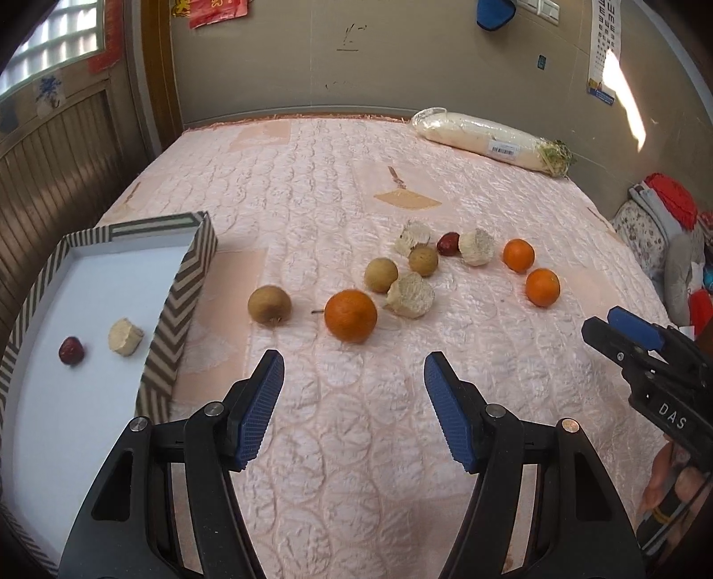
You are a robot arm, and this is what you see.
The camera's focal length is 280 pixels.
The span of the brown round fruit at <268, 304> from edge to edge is 3 centimetres.
